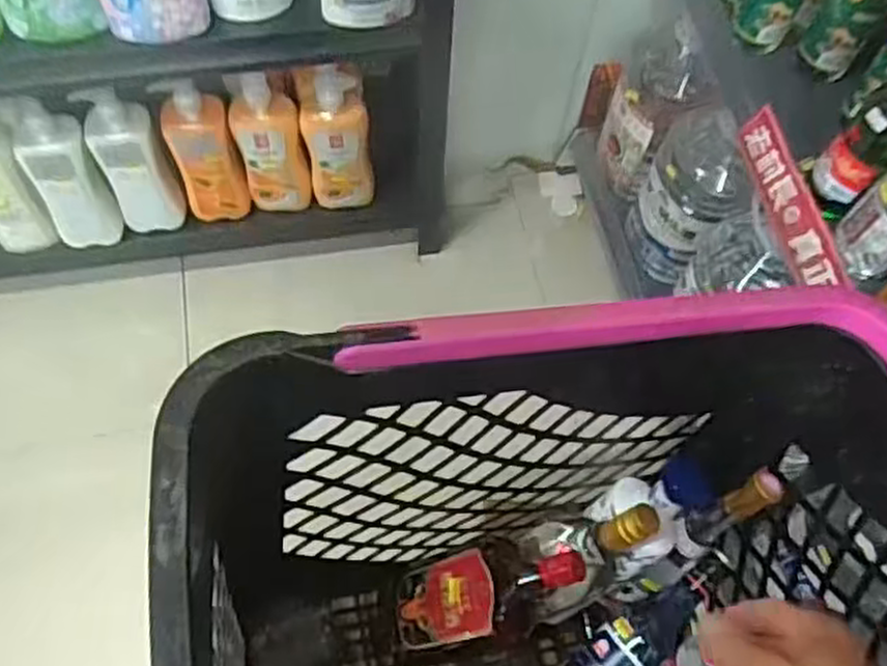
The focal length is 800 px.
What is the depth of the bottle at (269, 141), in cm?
114.9
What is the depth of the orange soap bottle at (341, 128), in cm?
115.9
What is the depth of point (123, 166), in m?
1.10
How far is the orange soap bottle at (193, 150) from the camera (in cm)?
113.7
